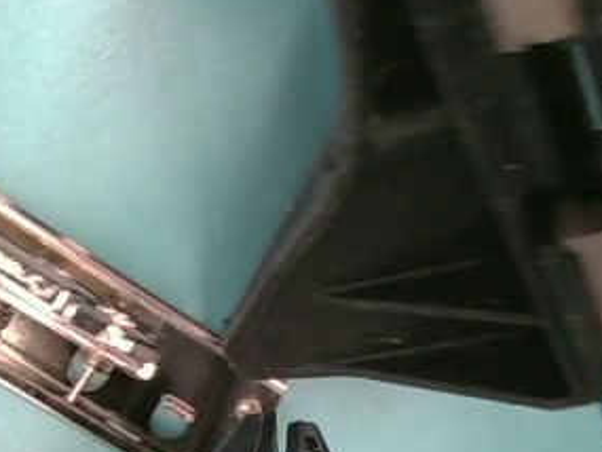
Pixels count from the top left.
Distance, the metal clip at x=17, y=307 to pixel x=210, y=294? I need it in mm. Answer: 42 mm
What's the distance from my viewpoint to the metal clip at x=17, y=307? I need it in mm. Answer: 175 mm
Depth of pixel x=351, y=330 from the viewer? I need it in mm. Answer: 160 mm
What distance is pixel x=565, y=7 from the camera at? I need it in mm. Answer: 83 mm
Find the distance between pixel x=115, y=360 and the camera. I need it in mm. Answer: 178 mm
